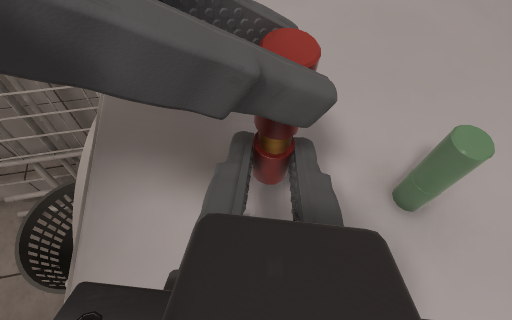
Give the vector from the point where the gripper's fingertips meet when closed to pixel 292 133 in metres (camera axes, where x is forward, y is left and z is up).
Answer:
(-0.038, -0.007, 0.005)

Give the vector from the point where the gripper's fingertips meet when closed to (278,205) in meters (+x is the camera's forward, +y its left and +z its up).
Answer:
(0.030, -0.006, -0.036)

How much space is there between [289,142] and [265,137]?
0.013 m

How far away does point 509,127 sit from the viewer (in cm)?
24.2

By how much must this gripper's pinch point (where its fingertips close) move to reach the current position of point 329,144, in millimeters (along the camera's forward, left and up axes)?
(57, -45, 5)

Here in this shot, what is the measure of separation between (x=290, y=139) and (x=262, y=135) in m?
0.013

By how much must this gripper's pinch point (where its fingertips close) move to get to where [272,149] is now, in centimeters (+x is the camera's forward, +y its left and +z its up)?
(-2.6, 0.1, -0.2)

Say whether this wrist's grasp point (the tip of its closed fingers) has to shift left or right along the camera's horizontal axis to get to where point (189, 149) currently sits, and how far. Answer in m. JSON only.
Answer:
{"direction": "left", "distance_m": 0.056}

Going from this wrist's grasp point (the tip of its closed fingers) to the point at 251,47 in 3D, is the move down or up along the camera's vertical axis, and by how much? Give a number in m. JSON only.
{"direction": "up", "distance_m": 0.022}

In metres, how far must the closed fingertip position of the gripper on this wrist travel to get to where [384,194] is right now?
0.092

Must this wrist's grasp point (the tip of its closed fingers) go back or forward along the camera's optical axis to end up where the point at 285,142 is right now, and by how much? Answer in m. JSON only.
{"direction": "back", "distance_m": 0.030}

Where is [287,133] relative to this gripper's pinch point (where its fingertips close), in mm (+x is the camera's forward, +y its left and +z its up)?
(-40, -4, 5)

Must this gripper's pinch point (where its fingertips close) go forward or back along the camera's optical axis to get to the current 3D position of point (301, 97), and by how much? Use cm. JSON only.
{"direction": "back", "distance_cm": 7.8}

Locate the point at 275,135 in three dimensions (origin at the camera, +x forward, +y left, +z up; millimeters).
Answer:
(128, -8, 10)

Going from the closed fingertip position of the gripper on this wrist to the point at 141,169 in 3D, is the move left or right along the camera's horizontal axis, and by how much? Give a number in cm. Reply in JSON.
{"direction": "left", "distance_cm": 8.6}

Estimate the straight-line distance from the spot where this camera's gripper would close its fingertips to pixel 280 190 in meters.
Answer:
0.046

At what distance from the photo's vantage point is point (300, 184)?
122mm

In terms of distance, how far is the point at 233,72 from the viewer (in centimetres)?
7.0

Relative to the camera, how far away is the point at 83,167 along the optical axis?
37.5 centimetres

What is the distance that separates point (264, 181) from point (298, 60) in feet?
0.265
